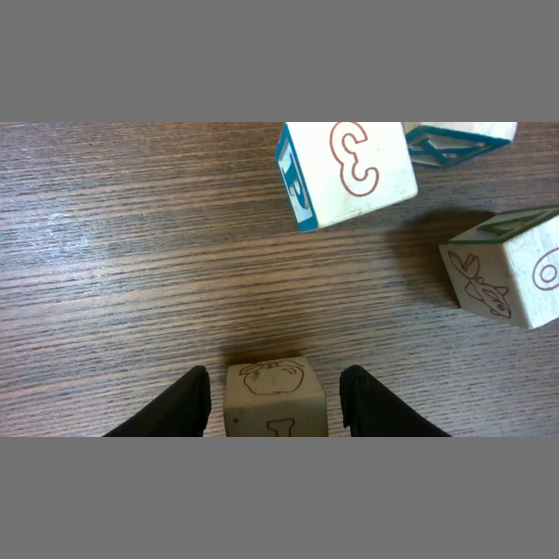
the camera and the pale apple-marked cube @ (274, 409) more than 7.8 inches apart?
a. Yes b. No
b. No
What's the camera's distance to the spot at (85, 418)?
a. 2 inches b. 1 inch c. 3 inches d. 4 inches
d. 4 inches
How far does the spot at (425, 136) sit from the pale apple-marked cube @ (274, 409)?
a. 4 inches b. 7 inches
a. 4 inches
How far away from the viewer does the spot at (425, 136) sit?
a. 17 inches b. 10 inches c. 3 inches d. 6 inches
c. 3 inches
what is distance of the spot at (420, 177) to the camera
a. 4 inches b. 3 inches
a. 4 inches
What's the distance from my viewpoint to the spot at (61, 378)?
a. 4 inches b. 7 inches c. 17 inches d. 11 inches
a. 4 inches
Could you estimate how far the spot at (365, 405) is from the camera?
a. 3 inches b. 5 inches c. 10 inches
a. 3 inches
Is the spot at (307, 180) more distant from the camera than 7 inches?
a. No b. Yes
a. No
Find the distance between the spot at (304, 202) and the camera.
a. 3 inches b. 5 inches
a. 3 inches
